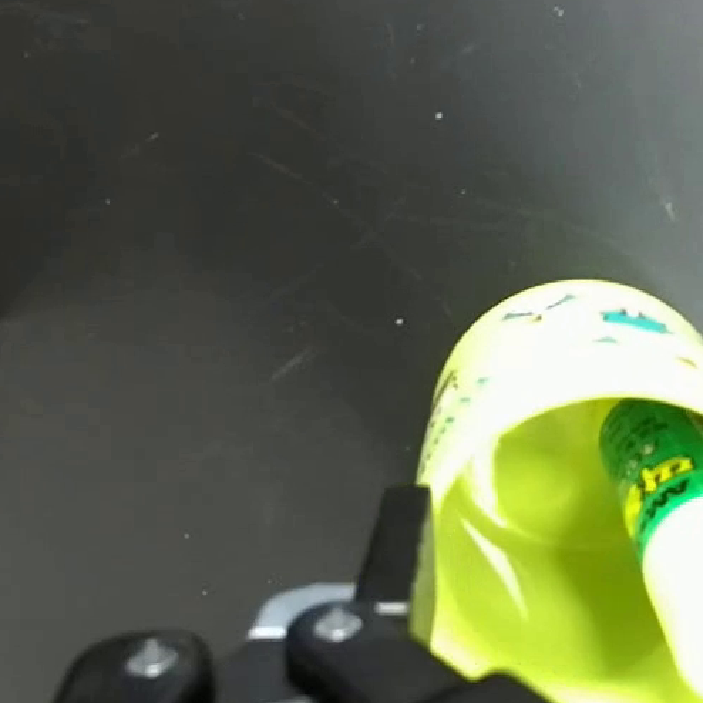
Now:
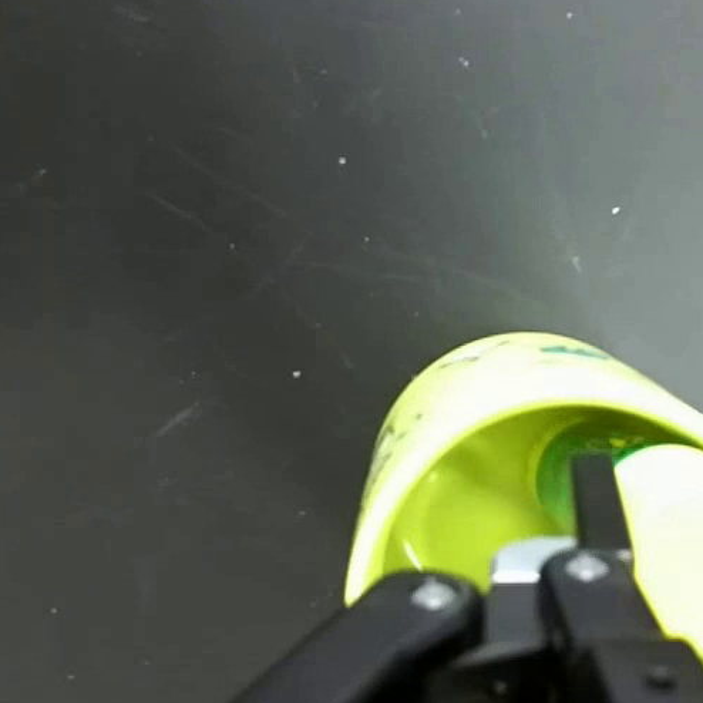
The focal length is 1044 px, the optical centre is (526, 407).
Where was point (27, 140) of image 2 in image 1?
[139, 104]
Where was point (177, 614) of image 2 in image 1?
[296, 540]
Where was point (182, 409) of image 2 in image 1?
[294, 356]
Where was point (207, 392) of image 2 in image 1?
[316, 340]
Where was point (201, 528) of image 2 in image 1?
[315, 464]
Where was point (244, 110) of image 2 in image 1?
[342, 68]
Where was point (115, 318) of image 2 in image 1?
[229, 272]
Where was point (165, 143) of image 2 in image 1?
[268, 103]
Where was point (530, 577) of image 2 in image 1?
moved
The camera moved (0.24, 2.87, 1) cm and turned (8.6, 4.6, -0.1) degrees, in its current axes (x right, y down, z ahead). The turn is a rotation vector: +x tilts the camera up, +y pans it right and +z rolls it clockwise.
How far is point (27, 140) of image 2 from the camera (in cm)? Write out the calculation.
Match in image 1: (139, 104)
Lens distortion: small
With the camera's turn undone = (139, 104) rotated by (-8.6, -4.6, 0.1) degrees = (55, 260)
Parallax in y = 260 - 140 = 120 px
Pixels from centre = 260 - 407 = -147 px
Depth = (focal length × move down - pixels from centre × move ahead) / parallax = (1044 × 2.87 - (-147) × 1) / 120 = (2996.28 - (-147)) / 120 = 3143.28 / 120 = 26.2 cm
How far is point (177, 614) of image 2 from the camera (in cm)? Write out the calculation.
Match in image 1: (296, 540)
Lens distortion: small
With the camera's turn undone = (296, 540) rotated by (-8.6, -4.6, 0.1) degrees = (197, 708)
Parallax in y = 708 - 614 = 94 px
Pixels from centre = 708 - 407 = 301 px
Depth = (focal length × move down - pixels from centre × move ahead) / parallax = (1044 × 2.87 - 301 × 1) / 94 = (2996.28 - 301) / 94 = 2695.28 / 94 = 28.7 cm
